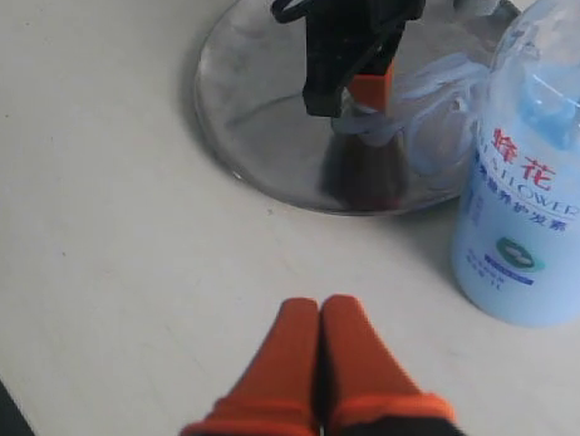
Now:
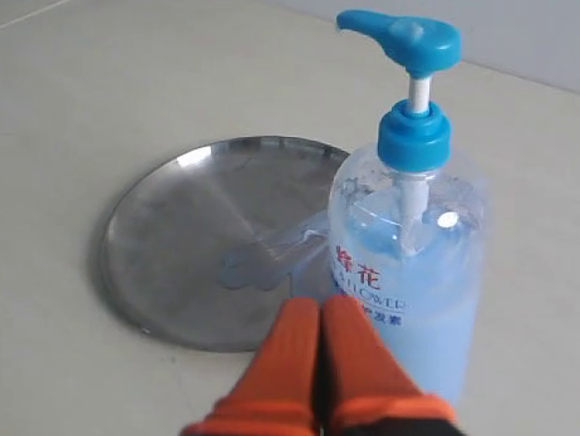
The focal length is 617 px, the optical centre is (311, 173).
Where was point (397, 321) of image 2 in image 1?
[561, 226]
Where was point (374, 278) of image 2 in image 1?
[545, 177]
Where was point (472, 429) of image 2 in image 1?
out of view
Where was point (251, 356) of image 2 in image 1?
[354, 219]
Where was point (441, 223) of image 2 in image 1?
out of view
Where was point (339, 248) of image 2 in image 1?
[500, 132]
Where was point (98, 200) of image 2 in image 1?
[189, 22]
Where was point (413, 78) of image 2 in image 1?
out of view
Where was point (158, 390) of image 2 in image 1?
[254, 244]
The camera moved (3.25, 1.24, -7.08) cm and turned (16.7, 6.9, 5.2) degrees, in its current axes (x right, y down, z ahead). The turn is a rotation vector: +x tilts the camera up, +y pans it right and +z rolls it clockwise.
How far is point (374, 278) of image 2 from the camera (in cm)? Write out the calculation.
In image 1: (545, 177)
Lens distortion: small
With the camera's turn undone = (545, 177) rotated by (-16.7, -6.9, -5.2) degrees = (478, 340)
Shift in x = 478 − 374 = 104 px
Pixels from centre = 478 − 311 = 167 px
Depth = (focal length × move right − pixels from centre × move ahead) ÷ shift = (617 × 3.25 − 167 × (-7.08)) ÷ 104 = (2005.25 − (-1182.36)) ÷ 104 = 3187.61 ÷ 104 = 30.7 cm
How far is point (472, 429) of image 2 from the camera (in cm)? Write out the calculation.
In image 1: out of view, so can't triangulate
Depth ≈ 40.3 cm
